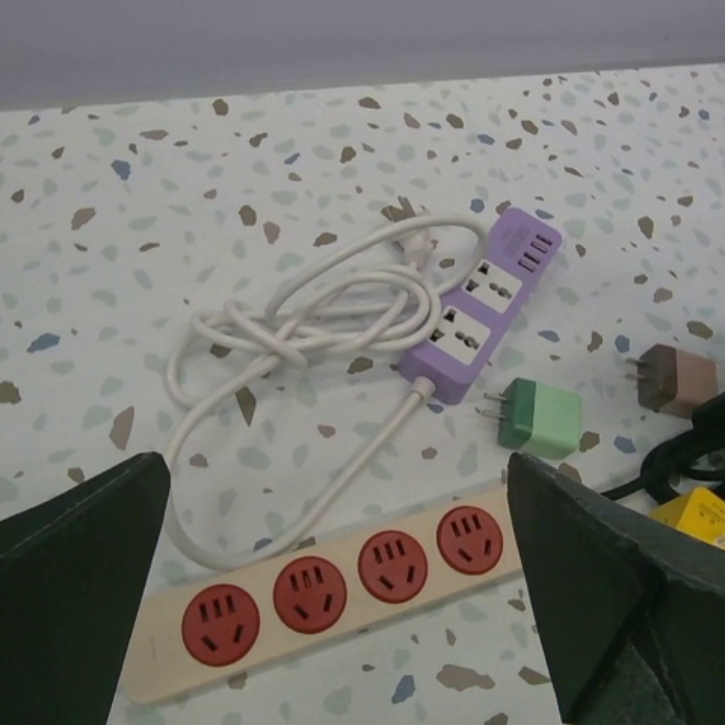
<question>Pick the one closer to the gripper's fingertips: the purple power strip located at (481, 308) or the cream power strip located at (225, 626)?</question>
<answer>The cream power strip.</answer>
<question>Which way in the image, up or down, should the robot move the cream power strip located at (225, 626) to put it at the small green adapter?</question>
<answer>Up.</answer>
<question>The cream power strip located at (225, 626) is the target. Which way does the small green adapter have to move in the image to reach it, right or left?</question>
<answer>Left.</answer>
